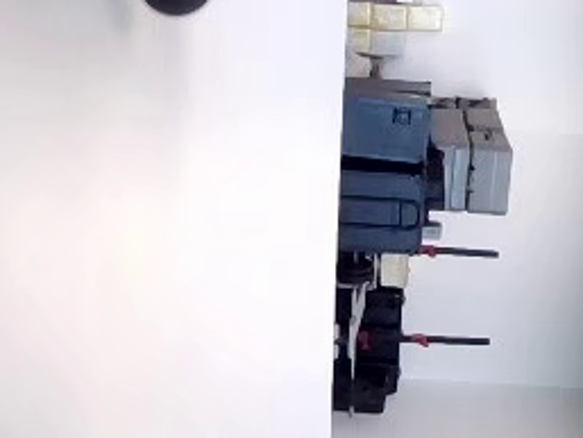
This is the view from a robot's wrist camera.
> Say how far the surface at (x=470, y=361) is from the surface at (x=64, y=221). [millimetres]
Straight line: 4725 mm.
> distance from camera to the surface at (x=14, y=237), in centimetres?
Close to 9.7 cm.
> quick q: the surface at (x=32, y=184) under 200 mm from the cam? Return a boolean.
True
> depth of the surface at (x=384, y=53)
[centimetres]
Looks like 425.6 cm.
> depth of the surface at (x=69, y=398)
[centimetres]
Around 11.7 cm.
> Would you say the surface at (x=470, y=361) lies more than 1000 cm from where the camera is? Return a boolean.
False
